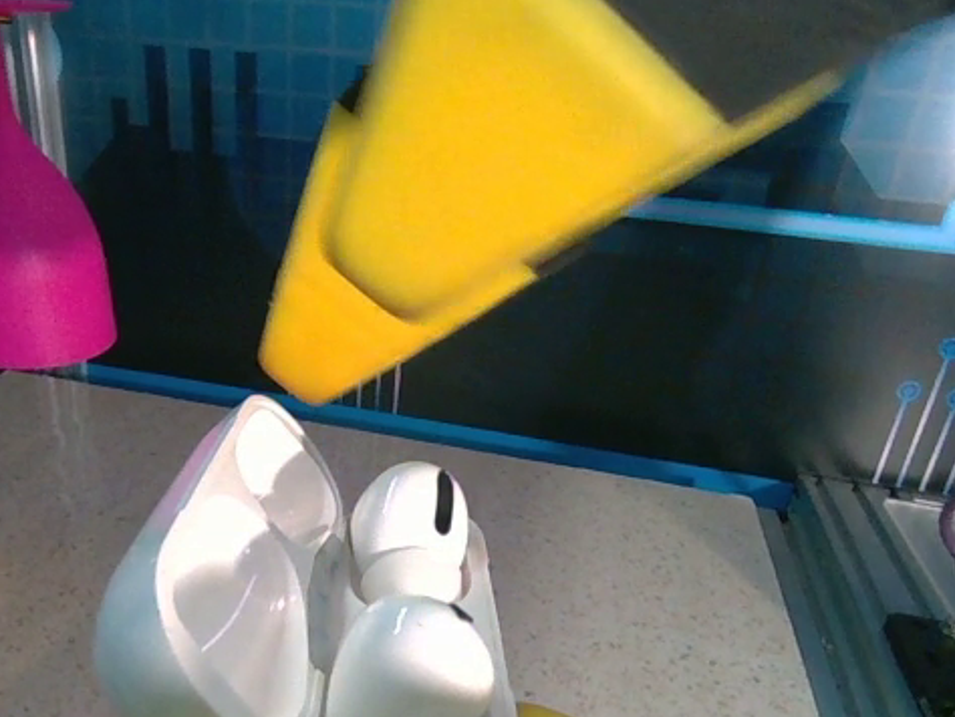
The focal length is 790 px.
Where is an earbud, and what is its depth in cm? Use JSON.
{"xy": [410, 687], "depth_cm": 6.7}
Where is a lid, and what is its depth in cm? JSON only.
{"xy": [204, 667], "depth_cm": 6.1}
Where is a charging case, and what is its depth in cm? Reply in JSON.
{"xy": [230, 603], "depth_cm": 7.0}
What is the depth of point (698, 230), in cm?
62.4
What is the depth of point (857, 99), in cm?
56.2
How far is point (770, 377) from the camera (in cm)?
65.4
